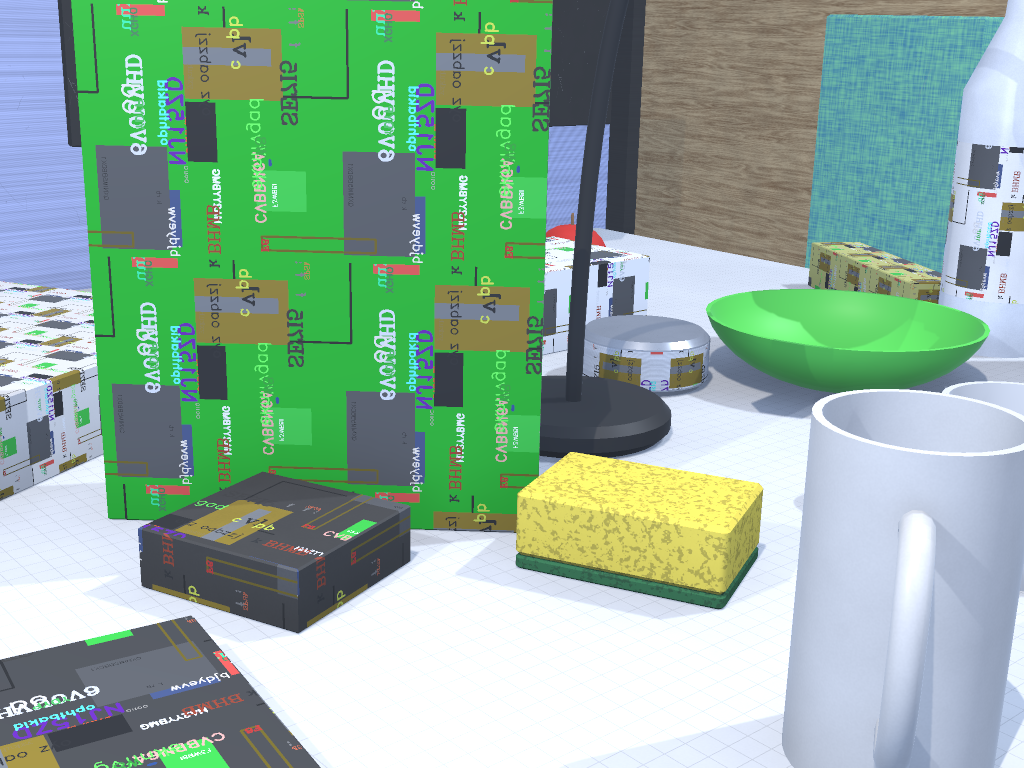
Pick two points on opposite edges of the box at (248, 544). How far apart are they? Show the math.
Actual size ~ 9.9 cm
Endpoints: (150, 522), (386, 576)
Apparent size = sqrt((386 - 150)**2 + (576 - 522)**2) = 242 px
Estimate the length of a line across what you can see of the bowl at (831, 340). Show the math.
Actual size ~ 16.0 cm
Endpoints: (717, 334), (978, 349)
Apparent size = sqrt((978 - 717)**2 + (349 - 334)**2) = 261 px
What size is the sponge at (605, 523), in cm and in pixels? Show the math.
Actual size ~ 10.6 cm
Endpoints: (517, 509), (757, 549)
Apparent size = sqrt((757 - 517)**2 + (549 - 509)**2) = 243 px
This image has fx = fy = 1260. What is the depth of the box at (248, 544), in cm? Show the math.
Distance from the camera = focal length * actual size / apparent size = 1260 * 9.9 / 242 = 51.5 cm
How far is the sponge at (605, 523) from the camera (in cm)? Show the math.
Distance from the camera = focal length * actual size / apparent size = 1260 * 10.6 / 243 = 55.0 cm
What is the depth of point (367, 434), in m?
0.571
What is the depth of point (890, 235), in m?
2.133
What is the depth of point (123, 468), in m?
0.580
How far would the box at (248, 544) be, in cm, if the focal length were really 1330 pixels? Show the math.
Distance from the camera = focal length * actual size / apparent size = 1330 * 9.9 / 242 = 54.4 cm
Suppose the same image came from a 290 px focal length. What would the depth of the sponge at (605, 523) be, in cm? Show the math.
Distance from the camera = focal length * actual size / apparent size = 290 * 10.6 / 243 = 12.7 cm
